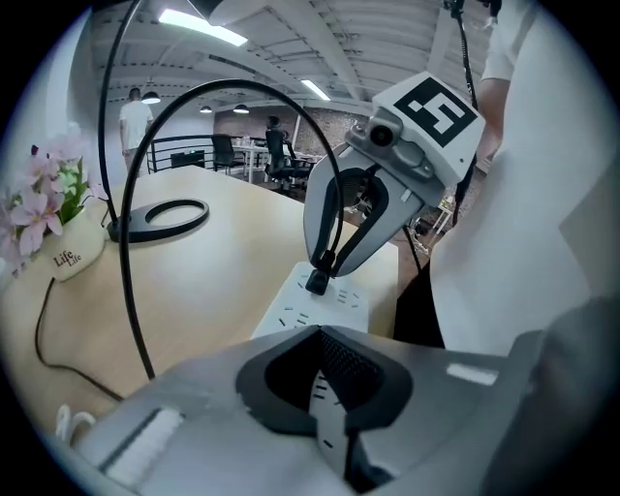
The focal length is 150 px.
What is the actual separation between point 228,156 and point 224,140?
281 mm

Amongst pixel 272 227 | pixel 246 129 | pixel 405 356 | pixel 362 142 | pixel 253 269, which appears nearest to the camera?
pixel 405 356

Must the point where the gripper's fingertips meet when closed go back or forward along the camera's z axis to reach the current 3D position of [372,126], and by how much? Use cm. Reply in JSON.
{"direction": "back", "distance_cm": 2.4}

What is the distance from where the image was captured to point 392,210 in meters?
0.107

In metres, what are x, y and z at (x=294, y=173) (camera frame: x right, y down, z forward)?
(-0.302, -1.225, 2.198)

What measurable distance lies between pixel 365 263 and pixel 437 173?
17.9 cm

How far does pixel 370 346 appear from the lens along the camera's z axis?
70 millimetres

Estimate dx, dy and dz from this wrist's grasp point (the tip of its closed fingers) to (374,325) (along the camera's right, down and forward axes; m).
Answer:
(0.064, 0.036, 0.042)

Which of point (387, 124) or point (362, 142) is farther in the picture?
point (362, 142)

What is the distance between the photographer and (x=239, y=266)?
0.582 feet

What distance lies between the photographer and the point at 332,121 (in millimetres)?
3279

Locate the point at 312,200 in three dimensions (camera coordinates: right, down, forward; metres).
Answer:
(0.000, -0.042, 0.120)

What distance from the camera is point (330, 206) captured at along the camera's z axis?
11.9 centimetres

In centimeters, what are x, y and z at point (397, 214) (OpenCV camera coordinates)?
(6.8, -2.8, 10.6)

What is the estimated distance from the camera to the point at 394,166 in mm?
101

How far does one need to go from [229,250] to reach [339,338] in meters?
0.185

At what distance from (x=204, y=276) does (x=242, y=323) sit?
0.254ft

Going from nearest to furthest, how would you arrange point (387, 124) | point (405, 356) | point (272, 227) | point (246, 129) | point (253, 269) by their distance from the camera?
1. point (405, 356)
2. point (387, 124)
3. point (253, 269)
4. point (272, 227)
5. point (246, 129)

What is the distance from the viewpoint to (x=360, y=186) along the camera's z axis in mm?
128

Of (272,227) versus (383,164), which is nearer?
(383,164)

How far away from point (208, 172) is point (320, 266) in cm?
66.3

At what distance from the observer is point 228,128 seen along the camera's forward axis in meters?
3.326

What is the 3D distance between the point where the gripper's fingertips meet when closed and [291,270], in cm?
9.5

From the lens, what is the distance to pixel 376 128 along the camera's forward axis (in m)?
0.086

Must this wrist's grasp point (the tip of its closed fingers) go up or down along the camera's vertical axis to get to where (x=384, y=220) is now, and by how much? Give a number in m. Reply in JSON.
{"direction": "up", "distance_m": 0.077}

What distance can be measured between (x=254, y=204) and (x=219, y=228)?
0.125 metres

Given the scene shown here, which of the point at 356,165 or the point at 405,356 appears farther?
the point at 356,165
